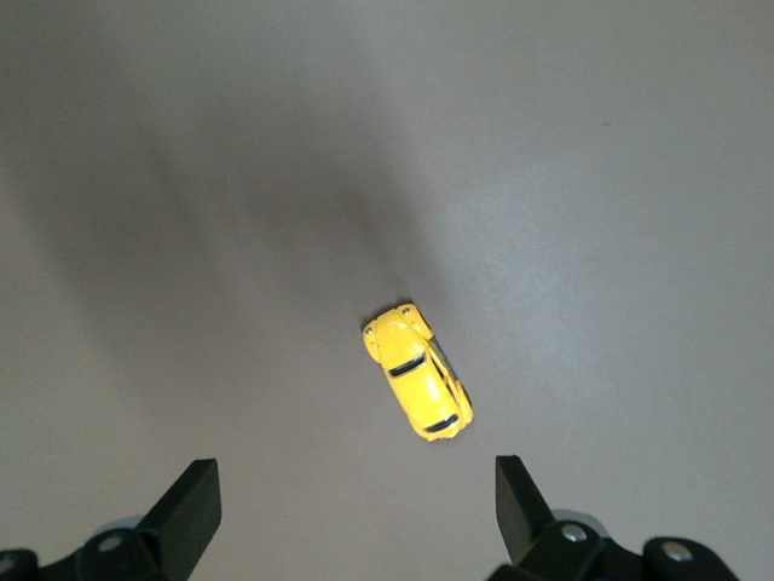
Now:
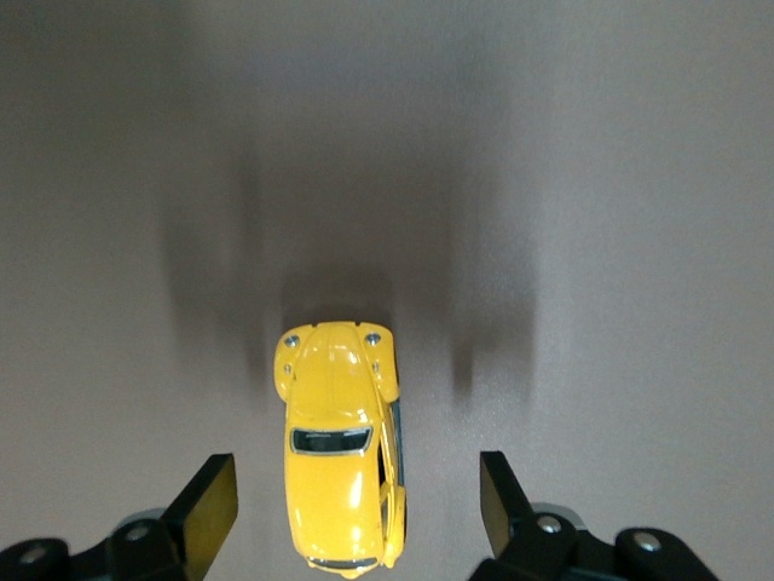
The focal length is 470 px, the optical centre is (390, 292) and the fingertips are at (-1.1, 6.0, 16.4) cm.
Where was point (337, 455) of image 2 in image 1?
[413, 370]
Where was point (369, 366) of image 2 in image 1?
[410, 325]
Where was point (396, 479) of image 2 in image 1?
[450, 374]
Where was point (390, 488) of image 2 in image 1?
[448, 378]
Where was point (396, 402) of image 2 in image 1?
[433, 338]
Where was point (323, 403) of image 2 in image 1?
[397, 351]
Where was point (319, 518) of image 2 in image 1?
[420, 405]
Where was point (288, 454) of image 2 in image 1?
[391, 381]
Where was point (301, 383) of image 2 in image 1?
[382, 347]
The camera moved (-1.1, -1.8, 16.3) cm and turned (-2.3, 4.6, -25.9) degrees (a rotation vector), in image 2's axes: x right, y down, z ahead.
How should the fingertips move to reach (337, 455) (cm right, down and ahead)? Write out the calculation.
Match in image 1: (413, 370)
Lens distortion: small
Corrected for the turn = (413, 370) rotated by (2.3, -4.6, 25.9) degrees = (344, 345)
Shift in y = 345 - 455 = -110 px
Pixels from centre = 345 - 292 = 53 px
Depth = (focal length * move down - pixels from centre * move ahead) / shift = (470 * (-1.8) - 53 * 16.3) / (-110) = (-846 - 863.9) / (-110) = -1709.9 / (-110) = 15.5 cm
Right of the camera = (x - centre x) * depth / focal length = (337 - 390) * 15.5 / 470 = -1.7 cm
Down from the camera = (y - centre y) * depth / focal length = (455 - 292) * 15.5 / 470 = 5.4 cm
Offset = (right, down, depth) - fingertips = (-1.7, 5.4, 15.5) - (-1.1, 6.0, 16.4) = (-0.6, -0.6, -0.9) cm
Between the fingers? yes
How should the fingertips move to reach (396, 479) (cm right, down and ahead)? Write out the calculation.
Match in image 1: (450, 374)
Lens distortion: small
Corrected for the turn = (450, 374) rotated by (2.3, -4.6, 25.9) degrees = (376, 364)
Shift in y = 364 - 479 = -115 px
Pixels from centre = 364 - 292 = 72 px
Depth = (focal length * move down - pixels from centre * move ahead) / shift = (470 * (-1.8) - 72 * 16.3) / (-115) = (-846 - 1173.6) / (-115) = -2019.6 / (-115) = 17.6 cm
Right of the camera = (x - centre x) * depth / focal length = (396 - 390) * 17.6 / 470 = 0.2 cm
Down from the camera = (y - centre y) * depth / focal length = (479 - 292) * 17.6 / 470 = 7.0 cm
Offset = (right, down, depth) - fingertips = (0.2, 7.0, 17.6) - (-1.1, 6.0, 16.4) = (1.3, 1.0, 1.2) cm
Between the fingers? maybe
